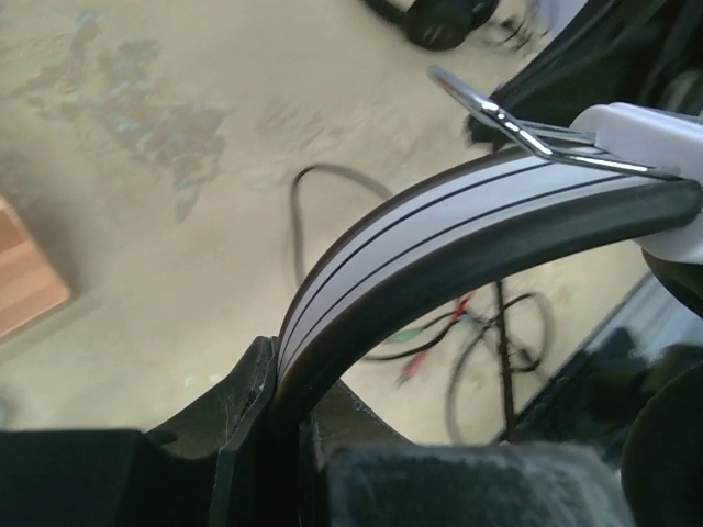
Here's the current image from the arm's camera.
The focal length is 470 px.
<question>What's the range from the camera to the spot at pixel (x=570, y=247)? (in millimetres) Leave out the unit.</question>
<answer>69</answer>
<question>Find out if the spot at pixel (x=355, y=255) is farther than 200 mm from the camera</question>
<answer>no</answer>
<question>Guess how far the spot at pixel (x=457, y=388) is from the lens. (in millimetres) Leave out the unit.</question>
<answer>513</answer>
<question>Estimate, in the real 3D scene, the distance from the spot at pixel (x=250, y=499) to the spot at pixel (x=457, y=388). (in millimetres) Leave out the unit.</question>
<answer>477</answer>
<question>dist the spot at pixel (x=297, y=190) to the spot at pixel (x=355, y=255)? (in millimetres) Leave out the unit.</question>
<answer>390</answer>
<question>I'd like to know which is nearer the camera: the spot at pixel (x=297, y=190) or the spot at pixel (x=672, y=403).</question>
<answer>spot at pixel (x=672, y=403)</answer>
<question>Find out if the spot at pixel (x=250, y=499) is farther than 100 mm from the camera</question>
<answer>no</answer>
<question>Roughly how far is the spot at pixel (x=570, y=247) from the spot at pixel (x=28, y=94) in the actual scene? (in millimetres) Leave out the unit.</question>
<answer>446</answer>
